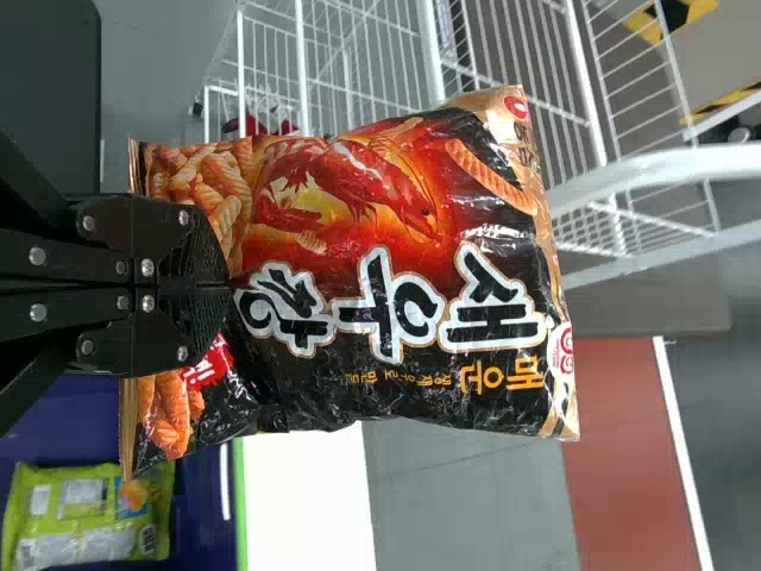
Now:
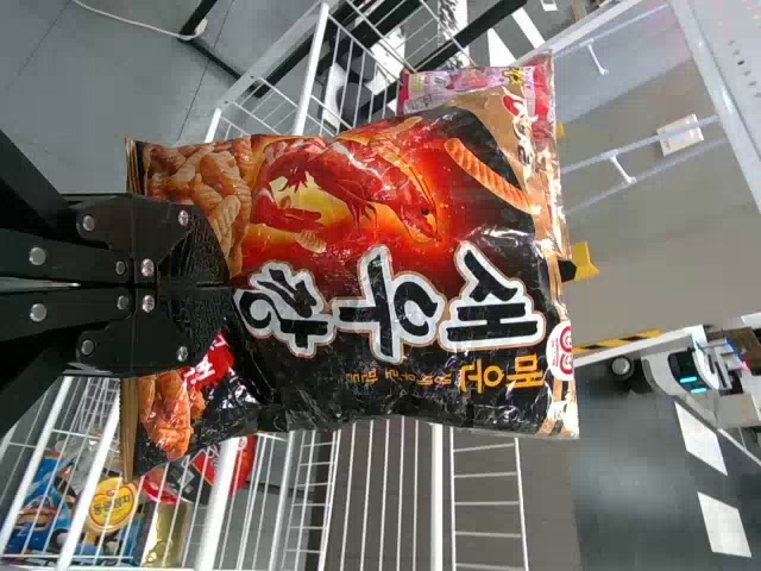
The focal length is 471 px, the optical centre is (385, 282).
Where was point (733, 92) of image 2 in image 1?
out of view
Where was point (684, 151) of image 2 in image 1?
out of view
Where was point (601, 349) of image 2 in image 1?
[720, 108]
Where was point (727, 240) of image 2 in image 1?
out of view
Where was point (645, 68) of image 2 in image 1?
out of view
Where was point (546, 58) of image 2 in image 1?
out of view
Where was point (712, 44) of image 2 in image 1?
out of view
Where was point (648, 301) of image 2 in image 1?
out of view
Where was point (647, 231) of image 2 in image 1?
out of view
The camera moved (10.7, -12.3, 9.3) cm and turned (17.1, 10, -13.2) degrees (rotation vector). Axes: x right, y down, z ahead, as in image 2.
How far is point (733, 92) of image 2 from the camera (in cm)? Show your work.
Match in image 1: out of view, so can't triangulate
Estimated depth ≈ 45.0 cm
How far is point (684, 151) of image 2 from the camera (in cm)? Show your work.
Match in image 1: out of view, so can't triangulate
Estimated depth ≈ 152.9 cm
